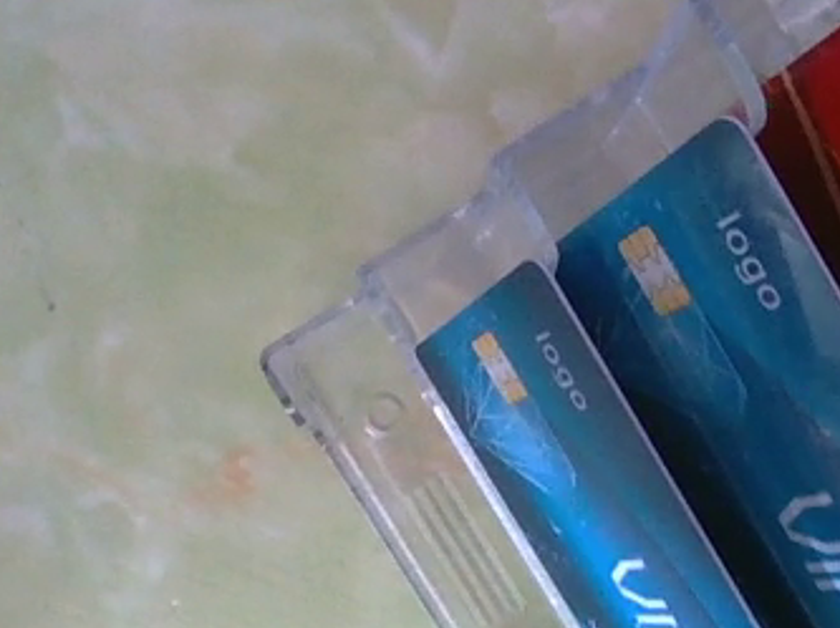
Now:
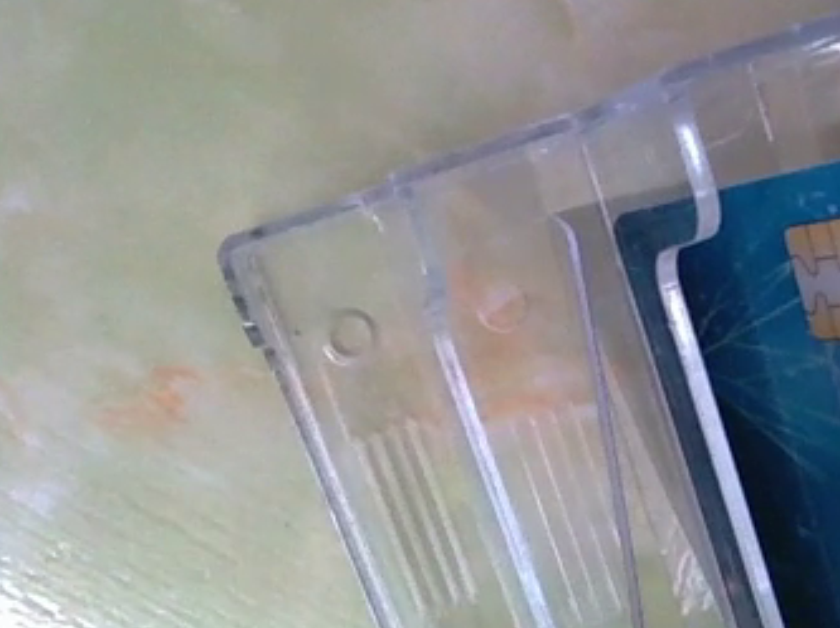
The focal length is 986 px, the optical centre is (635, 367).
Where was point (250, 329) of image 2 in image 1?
[293, 414]
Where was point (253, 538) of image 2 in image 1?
[318, 577]
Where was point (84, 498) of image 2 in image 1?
[185, 562]
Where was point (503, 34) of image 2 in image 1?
[450, 149]
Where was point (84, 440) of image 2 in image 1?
[180, 516]
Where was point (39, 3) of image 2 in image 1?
[110, 193]
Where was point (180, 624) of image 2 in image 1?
out of view
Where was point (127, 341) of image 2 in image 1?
[203, 434]
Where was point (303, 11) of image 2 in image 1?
[299, 161]
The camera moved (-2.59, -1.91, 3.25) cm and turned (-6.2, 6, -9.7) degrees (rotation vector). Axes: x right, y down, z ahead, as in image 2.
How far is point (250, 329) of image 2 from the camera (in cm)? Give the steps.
Match in image 1: (293, 414)
Lens distortion: small
With the camera's turn undone = (293, 414) rotated by (6.2, -6, 9.7) degrees = (177, 237)
Parallax in y = 237 - 329 = -92 px
Pixels from centre = 237 - 367 = -130 px
Depth = (focal length * move down - pixels from centre * move ahead) / parallax = (986 * (-1.91) - (-130) * 3.25) / (-92) = (-1883.26 - (-422.5)) / (-92) = -1460.76 / (-92) = 15.9 cm
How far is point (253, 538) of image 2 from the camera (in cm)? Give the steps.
Match in image 1: (318, 577)
Lens distortion: small
With the camera's turn undone = (318, 577) rotated by (6.2, -6, 9.7) degrees = (182, 408)
Parallax in y = 408 - 538 = -130 px
Pixels from centre = 408 - 367 = 41 px
Depth = (focal length * move down - pixels from centre * move ahead) / parallax = (986 * (-1.91) - 41 * 3.25) / (-130) = (-1883.26 - 133.25) / (-130) = -2016.51 / (-130) = 15.5 cm
